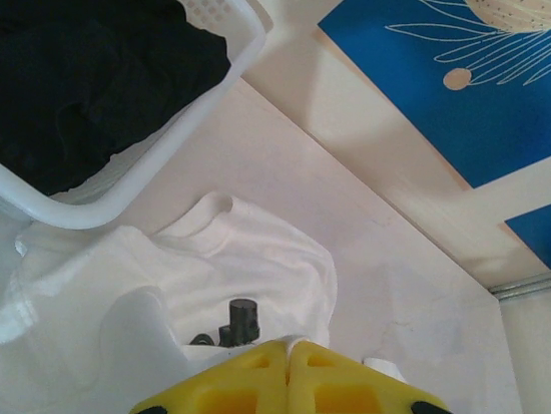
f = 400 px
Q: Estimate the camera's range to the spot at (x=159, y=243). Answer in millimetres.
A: Approx. 365 millimetres
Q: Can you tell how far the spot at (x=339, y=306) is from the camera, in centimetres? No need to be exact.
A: Approx. 51 centimetres
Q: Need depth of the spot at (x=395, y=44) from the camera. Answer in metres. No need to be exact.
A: Approx. 0.51 metres
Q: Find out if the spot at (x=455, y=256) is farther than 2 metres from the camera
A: No
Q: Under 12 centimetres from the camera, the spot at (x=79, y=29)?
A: No
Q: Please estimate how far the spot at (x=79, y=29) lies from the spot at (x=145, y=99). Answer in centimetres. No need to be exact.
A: Approx. 6 centimetres
